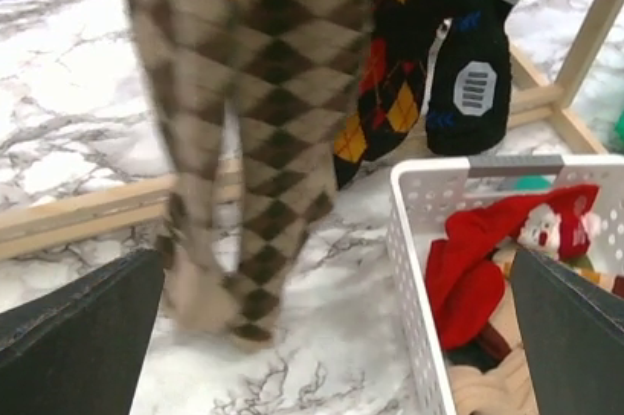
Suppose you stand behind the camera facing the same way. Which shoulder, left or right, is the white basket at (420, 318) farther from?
left
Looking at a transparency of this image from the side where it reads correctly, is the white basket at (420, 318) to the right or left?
right
